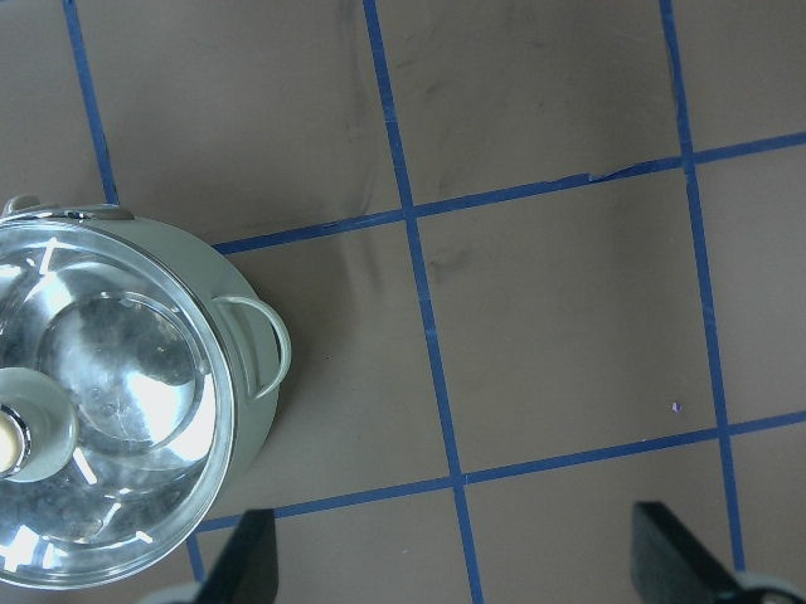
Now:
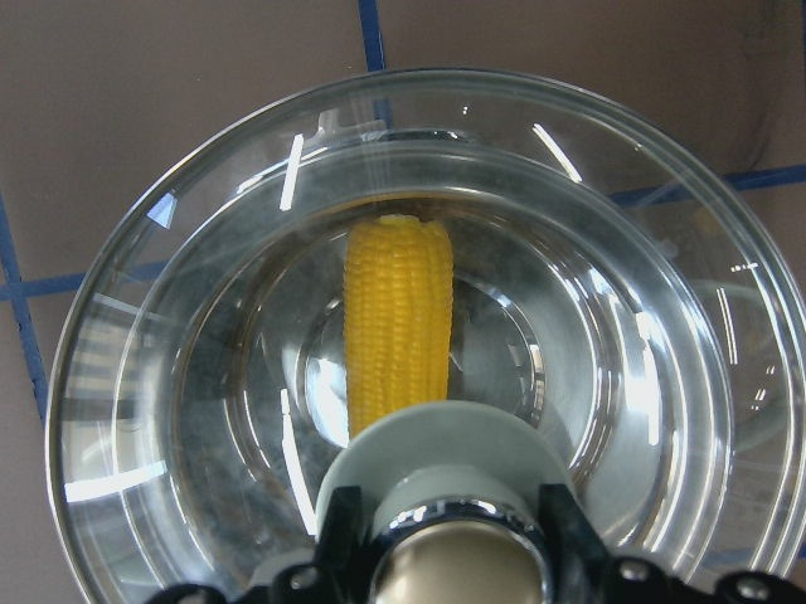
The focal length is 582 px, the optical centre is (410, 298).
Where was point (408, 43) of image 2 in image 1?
[119, 140]
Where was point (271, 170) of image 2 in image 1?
out of view
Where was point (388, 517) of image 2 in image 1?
out of view
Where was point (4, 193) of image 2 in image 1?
out of view
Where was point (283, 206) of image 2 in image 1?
out of view
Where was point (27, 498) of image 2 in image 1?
out of view
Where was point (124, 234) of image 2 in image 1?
out of view
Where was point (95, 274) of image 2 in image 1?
out of view
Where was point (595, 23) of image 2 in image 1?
[242, 122]
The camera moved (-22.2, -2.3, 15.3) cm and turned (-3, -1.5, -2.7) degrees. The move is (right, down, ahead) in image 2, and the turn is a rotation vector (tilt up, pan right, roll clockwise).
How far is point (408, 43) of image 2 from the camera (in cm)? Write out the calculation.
In image 1: (119, 140)
Lens distortion: small
Without the rotation = (119, 140) rotated by (3, 1.5, 2.7) degrees = (142, 96)
Shift in x = 142 − 408 = -266 px
Pixels from centre = 142 − 410 = -268 px
Depth = (focal length × move right − pixels from centre × move ahead) / shift = (582 × (-22.2) − (-268) × 15.3) / (-266) = (-12920.4 − (-4100.4)) / (-266) = -8820 / (-266) = 33.2 cm
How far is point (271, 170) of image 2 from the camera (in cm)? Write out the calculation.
In image 1: out of view, so can't triangulate
Depth by eye ≈ 20.6 cm
